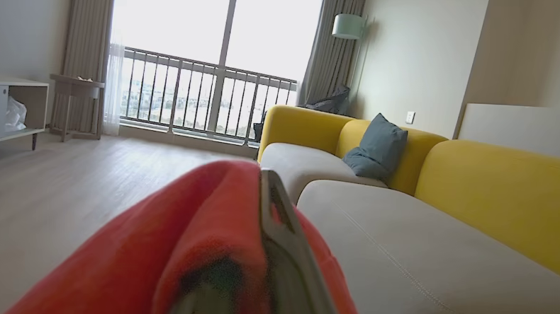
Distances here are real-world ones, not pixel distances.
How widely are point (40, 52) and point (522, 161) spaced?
320.3 centimetres

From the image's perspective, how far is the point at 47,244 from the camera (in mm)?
1241

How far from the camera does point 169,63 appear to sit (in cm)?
345.3

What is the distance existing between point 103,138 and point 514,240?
10.020 feet

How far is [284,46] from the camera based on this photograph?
11.790ft

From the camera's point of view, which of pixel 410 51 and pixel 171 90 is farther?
pixel 171 90

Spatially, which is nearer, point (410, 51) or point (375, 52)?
point (410, 51)

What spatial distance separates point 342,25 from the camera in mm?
3264

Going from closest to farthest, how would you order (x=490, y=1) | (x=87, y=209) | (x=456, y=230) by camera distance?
(x=456, y=230), (x=87, y=209), (x=490, y=1)

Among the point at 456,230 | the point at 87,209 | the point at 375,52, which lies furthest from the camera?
the point at 375,52

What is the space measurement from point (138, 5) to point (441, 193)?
319.1 centimetres

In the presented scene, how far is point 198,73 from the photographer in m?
3.518

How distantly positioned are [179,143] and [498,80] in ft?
8.866

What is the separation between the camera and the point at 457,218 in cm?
146.0

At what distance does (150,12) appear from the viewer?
3.333m

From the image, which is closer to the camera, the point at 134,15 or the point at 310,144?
the point at 310,144

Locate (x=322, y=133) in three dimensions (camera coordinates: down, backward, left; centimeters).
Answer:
(-18.6, -276.6, -32.5)

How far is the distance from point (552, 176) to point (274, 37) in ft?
9.526

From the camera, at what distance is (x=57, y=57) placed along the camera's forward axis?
2.930 m

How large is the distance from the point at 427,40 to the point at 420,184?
1160 millimetres

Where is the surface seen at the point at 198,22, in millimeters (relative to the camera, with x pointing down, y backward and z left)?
(-1367, -3425, 832)

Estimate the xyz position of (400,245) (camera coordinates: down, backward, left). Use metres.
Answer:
(0.241, -1.016, -0.326)

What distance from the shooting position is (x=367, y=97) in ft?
10.145
